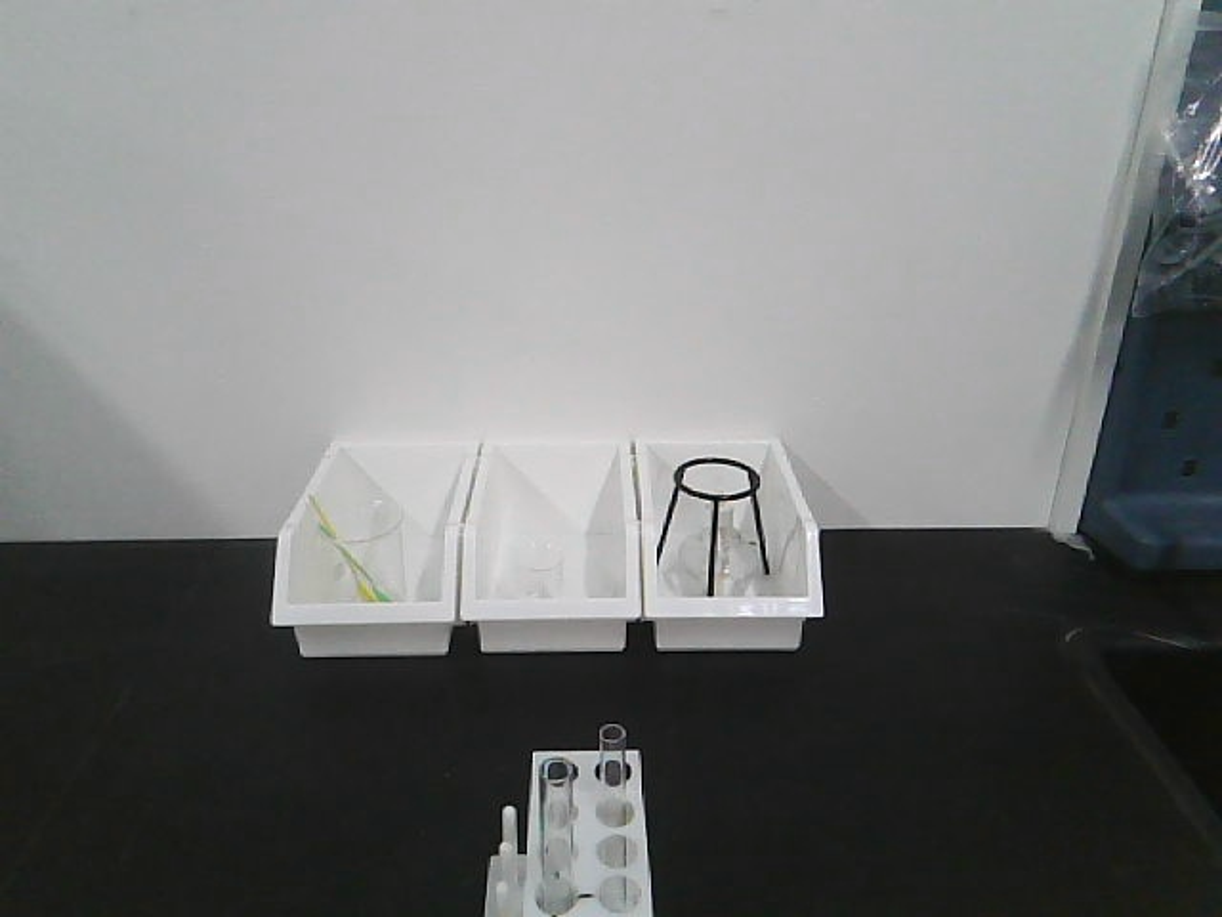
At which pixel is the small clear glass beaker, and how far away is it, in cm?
(533, 583), 92.8 cm
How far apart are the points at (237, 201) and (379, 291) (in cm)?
15.3
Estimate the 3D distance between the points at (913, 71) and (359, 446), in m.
0.646
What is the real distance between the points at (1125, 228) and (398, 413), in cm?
73.9
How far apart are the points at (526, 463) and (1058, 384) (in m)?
0.564
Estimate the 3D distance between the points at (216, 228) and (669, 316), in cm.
44.5
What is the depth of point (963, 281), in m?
0.938
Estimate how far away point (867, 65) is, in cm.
85.0
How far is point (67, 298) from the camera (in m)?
0.911
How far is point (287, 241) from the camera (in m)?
0.906
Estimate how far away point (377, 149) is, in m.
0.868
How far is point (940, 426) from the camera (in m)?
0.998
